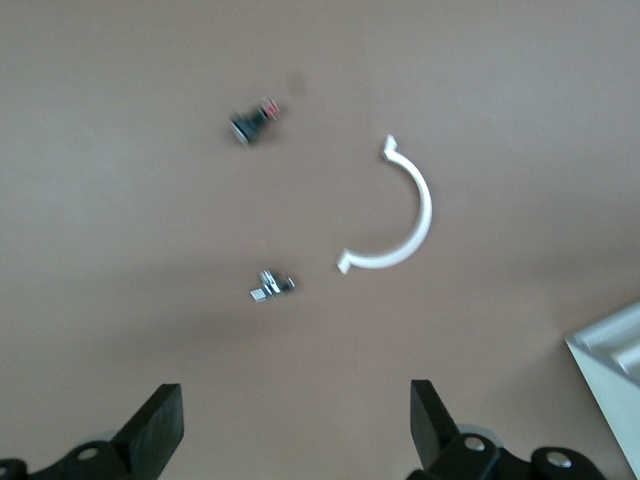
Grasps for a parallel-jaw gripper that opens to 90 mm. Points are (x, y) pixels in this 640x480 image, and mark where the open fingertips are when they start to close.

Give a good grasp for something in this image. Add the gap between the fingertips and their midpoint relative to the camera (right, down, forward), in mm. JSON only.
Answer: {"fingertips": [[247, 271], [300, 299]], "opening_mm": 86, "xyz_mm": [-70, 59, 555]}

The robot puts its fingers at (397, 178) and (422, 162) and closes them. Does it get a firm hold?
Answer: No

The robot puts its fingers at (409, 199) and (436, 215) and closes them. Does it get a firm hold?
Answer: Yes

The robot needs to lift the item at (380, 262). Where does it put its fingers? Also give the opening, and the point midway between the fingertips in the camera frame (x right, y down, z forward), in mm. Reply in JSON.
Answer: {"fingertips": [[408, 222], [431, 231]], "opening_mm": 35, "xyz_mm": [135, -24, 542]}

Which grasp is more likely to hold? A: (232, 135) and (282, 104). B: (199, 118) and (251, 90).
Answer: A

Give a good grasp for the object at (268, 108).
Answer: [[249, 107], [268, 139]]

